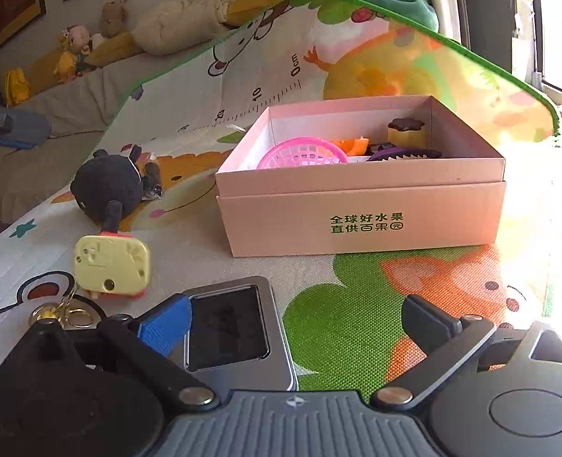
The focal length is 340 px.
A straight line from the black plush located at (x=108, y=187) to the open-topped box located at (x=359, y=219) would be 24.8 centimeters long.
A straight line from the mat located at (x=336, y=318) to the pink basket located at (x=302, y=153) would be 15.2 centimeters long.
A straight line from the surface at (x=261, y=378) to the surface at (x=304, y=192) would be 11.7 centimeters long.
A straight line from the surface at (x=176, y=163) to the surface at (x=360, y=66) would be 31.6 centimeters long.
A straight line from the surface at (x=319, y=98) to the surface at (x=334, y=224) would be 36.3 centimeters long.
For the black plush located at (x=108, y=187) versus the surface at (x=319, y=98), the deeper object is the surface at (x=319, y=98).
The mat located at (x=336, y=318) sits 19.1 centimeters from the camera.
